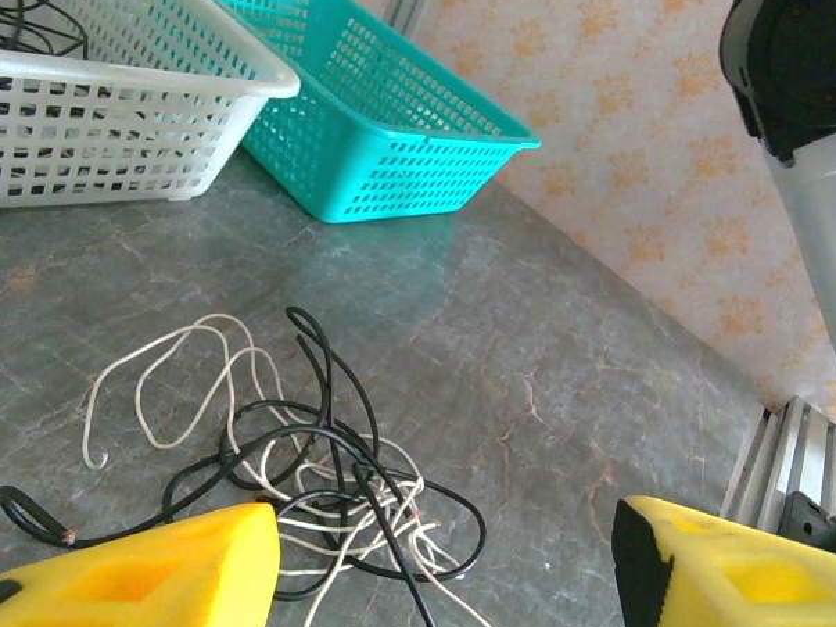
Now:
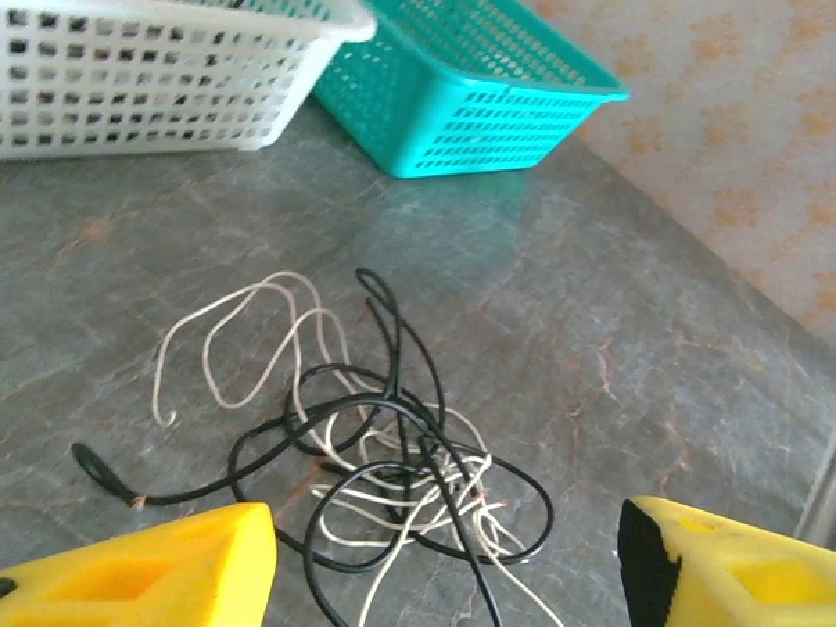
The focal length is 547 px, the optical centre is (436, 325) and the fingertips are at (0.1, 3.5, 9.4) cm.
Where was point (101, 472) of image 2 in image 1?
[33, 515]
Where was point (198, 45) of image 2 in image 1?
[127, 102]
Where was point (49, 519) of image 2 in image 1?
out of view
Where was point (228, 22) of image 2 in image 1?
[156, 81]
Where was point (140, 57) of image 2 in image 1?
[67, 114]
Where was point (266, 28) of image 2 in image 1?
[194, 86]
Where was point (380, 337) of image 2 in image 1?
[313, 373]
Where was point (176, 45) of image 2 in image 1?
[104, 102]
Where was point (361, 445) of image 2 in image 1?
[297, 478]
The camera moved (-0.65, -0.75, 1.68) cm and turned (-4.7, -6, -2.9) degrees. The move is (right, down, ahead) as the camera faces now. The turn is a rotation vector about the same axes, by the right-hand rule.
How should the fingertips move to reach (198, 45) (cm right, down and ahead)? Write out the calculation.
In image 1: (127, 102)
Lens distortion: small
With the camera's turn undone = (127, 102) rotated by (4.7, 6, 2.9) degrees = (201, 47)
Parallax in x = 201 - 198 = 3 px, too small to triangulate
Depth by eye: about 26.3 cm
Right of the camera: about -11.6 cm
Down from the camera: about -13.7 cm
Offset = (right, down, depth) - fingertips = (-11.6, -13.7, 26.3) - (0.1, 3.5, 9.4) = (-11.7, -17.2, 16.9) cm
Would the fingertips close on that exact spot? no
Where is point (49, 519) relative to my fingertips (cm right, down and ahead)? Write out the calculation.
In image 1: out of view, so can't triangulate
Depth by eye: about 18.4 cm
Right of the camera: about -13.2 cm
Down from the camera: about 6.6 cm
Offset = (right, down, depth) - fingertips = (-13.2, 6.6, 18.4) - (0.1, 3.5, 9.4) = (-13.3, 3.1, 9.0) cm
Would the fingertips close on that exact spot? no
